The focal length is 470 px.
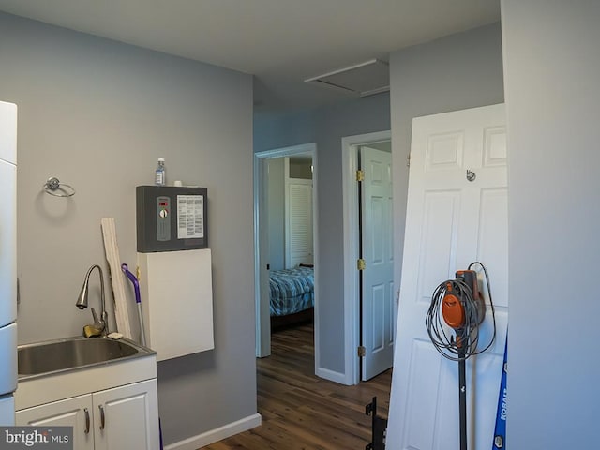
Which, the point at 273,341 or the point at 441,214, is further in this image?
the point at 273,341

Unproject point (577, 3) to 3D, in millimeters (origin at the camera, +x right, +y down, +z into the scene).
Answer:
(946, -754, 1595)

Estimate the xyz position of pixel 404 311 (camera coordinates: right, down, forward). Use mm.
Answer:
(587, 487, 2633)

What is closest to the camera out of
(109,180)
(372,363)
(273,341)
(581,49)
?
(581,49)

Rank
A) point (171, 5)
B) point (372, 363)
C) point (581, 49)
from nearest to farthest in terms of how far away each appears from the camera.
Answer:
point (581, 49)
point (171, 5)
point (372, 363)

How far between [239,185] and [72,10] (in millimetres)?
1451

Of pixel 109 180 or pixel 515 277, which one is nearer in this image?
pixel 515 277

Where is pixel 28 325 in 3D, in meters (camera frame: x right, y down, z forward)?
(-1.40, 0.52, 2.41)

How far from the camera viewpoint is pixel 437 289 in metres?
2.33

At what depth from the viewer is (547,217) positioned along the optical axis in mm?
1658

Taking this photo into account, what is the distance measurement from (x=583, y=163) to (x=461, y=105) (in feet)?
4.08

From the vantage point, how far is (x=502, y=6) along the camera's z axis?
1.78 meters

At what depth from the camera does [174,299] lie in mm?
2793

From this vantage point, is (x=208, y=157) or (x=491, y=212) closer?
(x=491, y=212)

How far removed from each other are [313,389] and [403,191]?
7.00 feet

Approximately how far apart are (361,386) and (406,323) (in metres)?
1.87

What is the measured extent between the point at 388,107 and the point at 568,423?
9.51ft

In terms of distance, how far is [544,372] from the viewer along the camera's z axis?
1.67 meters

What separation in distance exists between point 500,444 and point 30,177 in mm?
2642

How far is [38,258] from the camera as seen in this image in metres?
2.45

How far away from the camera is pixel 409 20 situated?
8.32ft

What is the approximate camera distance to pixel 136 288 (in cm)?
267

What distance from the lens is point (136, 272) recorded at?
280 centimetres
